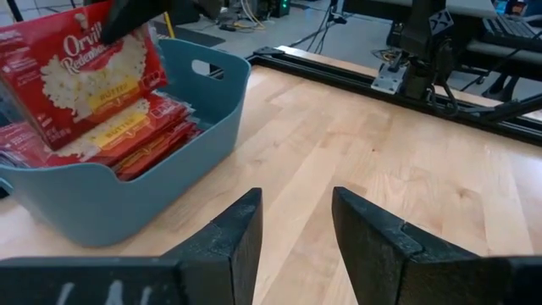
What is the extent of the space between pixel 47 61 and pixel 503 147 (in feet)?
2.115

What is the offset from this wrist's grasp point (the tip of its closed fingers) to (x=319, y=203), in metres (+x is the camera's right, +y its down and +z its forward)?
(0.047, 0.041, 0.232)

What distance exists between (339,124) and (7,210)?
46.9 centimetres

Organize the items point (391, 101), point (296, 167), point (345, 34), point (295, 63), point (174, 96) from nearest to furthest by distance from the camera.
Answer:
point (296, 167) < point (174, 96) < point (391, 101) < point (295, 63) < point (345, 34)

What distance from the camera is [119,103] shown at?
0.287 meters

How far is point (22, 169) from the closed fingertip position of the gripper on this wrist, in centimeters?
18.8

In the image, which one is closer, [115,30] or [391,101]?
[115,30]

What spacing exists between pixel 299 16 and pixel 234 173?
5.109m

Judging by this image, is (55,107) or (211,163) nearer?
(55,107)

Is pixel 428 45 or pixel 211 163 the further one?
pixel 428 45

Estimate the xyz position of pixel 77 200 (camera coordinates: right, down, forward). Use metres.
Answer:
(-0.151, 0.035, 0.209)

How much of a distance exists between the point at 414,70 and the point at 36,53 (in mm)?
573

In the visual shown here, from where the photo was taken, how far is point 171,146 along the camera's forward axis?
0.337 meters

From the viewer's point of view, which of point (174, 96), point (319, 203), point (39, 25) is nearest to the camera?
point (39, 25)

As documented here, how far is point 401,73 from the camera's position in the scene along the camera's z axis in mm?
617

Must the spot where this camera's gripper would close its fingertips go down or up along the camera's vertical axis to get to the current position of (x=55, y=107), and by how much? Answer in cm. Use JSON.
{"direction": "up", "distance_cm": 6.1}

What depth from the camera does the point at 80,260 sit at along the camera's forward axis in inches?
1.40

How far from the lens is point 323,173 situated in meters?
0.386

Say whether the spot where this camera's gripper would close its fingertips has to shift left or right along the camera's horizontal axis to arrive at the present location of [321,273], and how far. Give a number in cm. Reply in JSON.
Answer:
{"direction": "right", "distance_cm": 3.7}

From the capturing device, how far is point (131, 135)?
289mm

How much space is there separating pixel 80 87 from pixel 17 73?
0.045 meters

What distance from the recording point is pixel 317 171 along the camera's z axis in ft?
1.275

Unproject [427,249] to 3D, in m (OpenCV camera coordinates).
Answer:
(0.033, 0.020, 0.059)

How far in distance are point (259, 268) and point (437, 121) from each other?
0.460 m

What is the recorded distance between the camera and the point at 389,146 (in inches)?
17.81

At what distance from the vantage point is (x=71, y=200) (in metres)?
0.207

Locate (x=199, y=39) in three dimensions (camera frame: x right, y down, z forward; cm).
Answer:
(-91.9, -144.1, 339.6)
